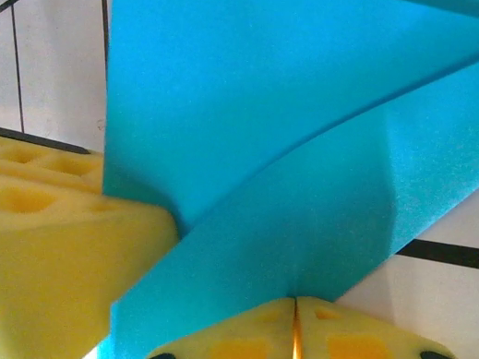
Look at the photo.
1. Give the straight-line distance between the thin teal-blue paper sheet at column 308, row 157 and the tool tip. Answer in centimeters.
4.3 centimeters
